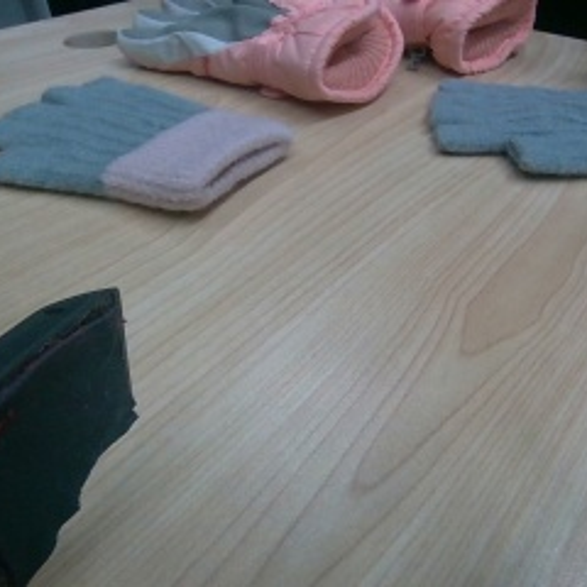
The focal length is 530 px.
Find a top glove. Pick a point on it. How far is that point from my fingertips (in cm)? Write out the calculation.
Where the fingertips would meet: at (377, 329), depth ≈ 11.4 cm
Top glove: at (311, 50), depth ≈ 28.6 cm
Ahead = object depth − fingertip depth = 28.6 − 11.4 = 17.2 cm
Right of the fingertips ≈ -2.1 cm
Down from the fingertips ≈ -13.9 cm
Straight-line distance = √(ahead² + right² + down²) = √(17.2² + (-2.1)² + (-13.9)²) = 22.2 cm
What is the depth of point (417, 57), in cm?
37.7
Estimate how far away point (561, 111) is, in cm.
29.2
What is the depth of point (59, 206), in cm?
23.4
